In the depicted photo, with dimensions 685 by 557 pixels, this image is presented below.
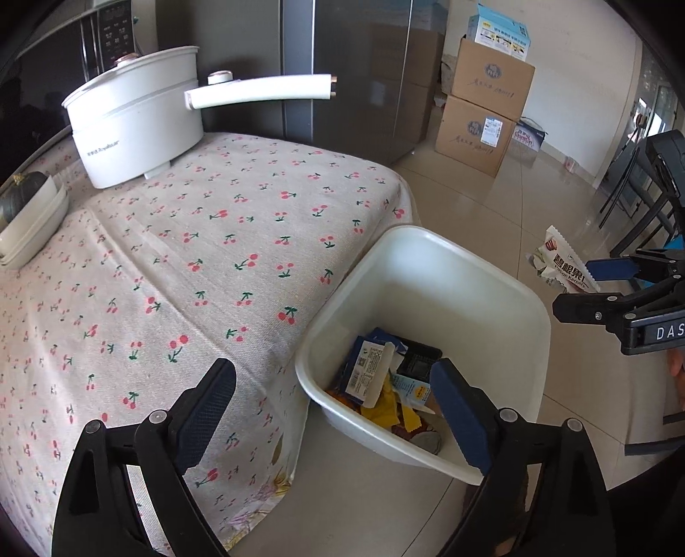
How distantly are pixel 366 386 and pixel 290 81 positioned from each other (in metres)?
0.42

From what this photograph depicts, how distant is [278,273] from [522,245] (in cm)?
81.0

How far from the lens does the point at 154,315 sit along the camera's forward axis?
5.71 inches

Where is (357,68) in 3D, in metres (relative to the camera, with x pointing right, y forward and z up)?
(0.047, 0.403, 0.459)

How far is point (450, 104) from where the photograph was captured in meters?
0.86

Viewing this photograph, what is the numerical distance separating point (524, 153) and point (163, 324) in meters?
2.22

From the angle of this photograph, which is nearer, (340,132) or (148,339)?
(148,339)

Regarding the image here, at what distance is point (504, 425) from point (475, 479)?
0.13 metres

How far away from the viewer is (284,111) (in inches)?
16.13

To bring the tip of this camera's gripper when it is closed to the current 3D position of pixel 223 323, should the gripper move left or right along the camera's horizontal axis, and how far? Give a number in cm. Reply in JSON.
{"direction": "left", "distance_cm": 6.6}

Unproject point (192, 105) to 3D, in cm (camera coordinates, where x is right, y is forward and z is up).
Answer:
(-19.8, 26.1, 25.6)

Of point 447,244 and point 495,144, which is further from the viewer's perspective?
point 495,144

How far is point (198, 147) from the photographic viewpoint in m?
0.33

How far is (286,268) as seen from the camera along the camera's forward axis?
0.17 meters

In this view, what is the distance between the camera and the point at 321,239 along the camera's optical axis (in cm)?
19.5

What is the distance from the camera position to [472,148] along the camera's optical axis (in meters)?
0.95

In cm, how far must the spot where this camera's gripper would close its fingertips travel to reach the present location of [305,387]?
6.6

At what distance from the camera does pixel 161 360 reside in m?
0.13

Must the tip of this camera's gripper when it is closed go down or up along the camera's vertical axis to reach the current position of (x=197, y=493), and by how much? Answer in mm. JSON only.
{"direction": "down", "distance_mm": 82}

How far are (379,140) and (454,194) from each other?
0.33 meters

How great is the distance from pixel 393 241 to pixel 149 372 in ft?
0.87

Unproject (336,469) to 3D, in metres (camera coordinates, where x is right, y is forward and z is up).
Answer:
(0.002, 0.339, -0.278)

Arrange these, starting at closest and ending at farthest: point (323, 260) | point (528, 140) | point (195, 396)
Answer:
point (195, 396) < point (323, 260) < point (528, 140)

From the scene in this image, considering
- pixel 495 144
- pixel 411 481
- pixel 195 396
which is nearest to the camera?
pixel 195 396

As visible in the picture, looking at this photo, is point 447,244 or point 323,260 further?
point 447,244

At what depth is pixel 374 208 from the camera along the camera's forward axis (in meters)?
0.23

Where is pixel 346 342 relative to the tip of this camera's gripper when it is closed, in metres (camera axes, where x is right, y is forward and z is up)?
(0.015, 0.197, -0.032)
